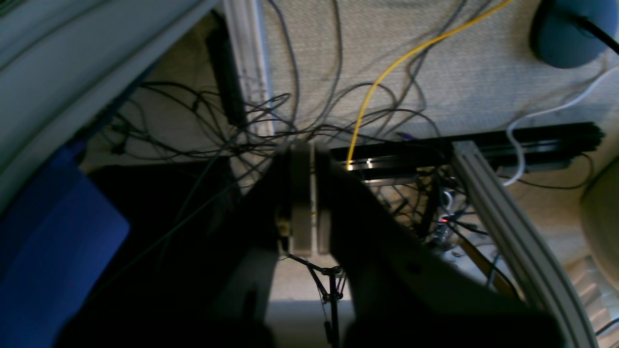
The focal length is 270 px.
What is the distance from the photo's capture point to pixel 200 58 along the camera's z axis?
60.9 centimetres

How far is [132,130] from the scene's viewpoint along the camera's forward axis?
73.3 centimetres

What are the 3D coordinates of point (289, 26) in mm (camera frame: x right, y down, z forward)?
(-43, -321, 573)

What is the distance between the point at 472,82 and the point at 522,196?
617 millimetres

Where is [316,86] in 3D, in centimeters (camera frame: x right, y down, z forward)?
(1.8, -22.4, 67.6)

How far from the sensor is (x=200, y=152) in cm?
80.3

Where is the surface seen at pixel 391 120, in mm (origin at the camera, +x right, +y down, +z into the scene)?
(236, -155, 762)

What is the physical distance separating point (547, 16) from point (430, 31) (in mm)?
240

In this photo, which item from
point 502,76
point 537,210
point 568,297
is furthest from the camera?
point 537,210

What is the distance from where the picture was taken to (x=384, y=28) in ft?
1.927

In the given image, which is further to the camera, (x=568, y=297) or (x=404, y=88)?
(x=404, y=88)

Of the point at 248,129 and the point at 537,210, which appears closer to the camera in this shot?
the point at 248,129

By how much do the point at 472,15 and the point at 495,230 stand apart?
48.8 cm

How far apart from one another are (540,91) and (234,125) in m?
0.839

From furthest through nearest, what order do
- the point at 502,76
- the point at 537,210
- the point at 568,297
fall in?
the point at 537,210 > the point at 502,76 > the point at 568,297

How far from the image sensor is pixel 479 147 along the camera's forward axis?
0.786 m

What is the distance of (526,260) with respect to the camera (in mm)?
548

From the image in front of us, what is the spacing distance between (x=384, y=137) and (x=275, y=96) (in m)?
0.344

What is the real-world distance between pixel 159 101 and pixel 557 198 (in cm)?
144.5

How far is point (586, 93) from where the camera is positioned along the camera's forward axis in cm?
71.8

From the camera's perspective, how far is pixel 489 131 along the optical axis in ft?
2.648

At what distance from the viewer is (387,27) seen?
586mm
